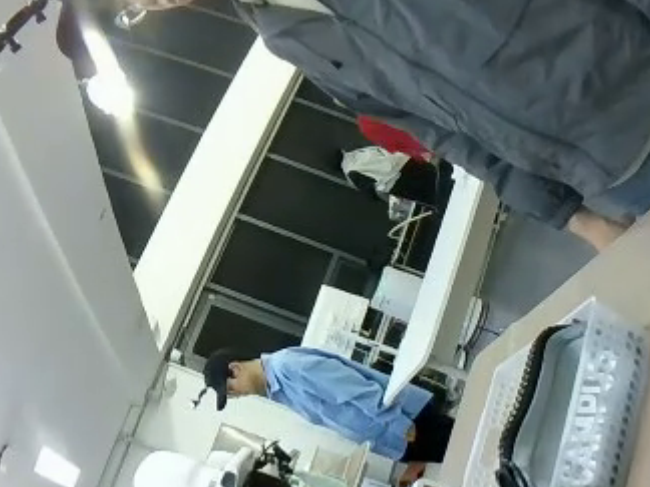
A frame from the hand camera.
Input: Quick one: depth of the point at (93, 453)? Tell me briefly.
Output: The camera is 482 centimeters from the point at (93, 453).
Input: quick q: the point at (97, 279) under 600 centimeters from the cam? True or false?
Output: True.
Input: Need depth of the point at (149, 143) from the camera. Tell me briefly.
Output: Somewhere near 573 centimeters.
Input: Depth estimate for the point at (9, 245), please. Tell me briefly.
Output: Depth: 303 centimeters.
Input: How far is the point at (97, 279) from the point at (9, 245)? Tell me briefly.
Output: Looks like 110 centimeters.
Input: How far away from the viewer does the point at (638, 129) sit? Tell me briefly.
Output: Estimated at 81 centimeters.
